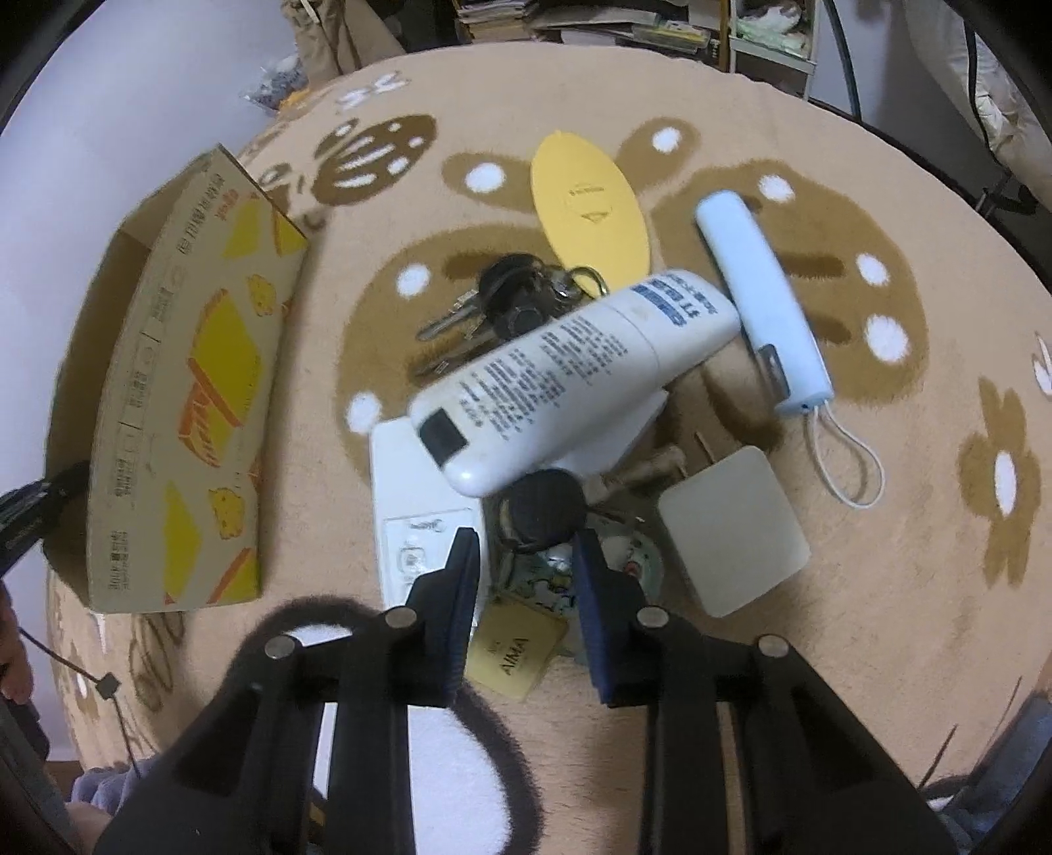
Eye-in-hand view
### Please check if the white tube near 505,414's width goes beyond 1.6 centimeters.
Yes

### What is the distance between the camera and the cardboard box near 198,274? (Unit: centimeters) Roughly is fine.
14 centimeters

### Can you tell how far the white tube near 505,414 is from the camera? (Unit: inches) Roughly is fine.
5 inches

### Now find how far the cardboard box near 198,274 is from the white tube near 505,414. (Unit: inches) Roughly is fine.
7 inches

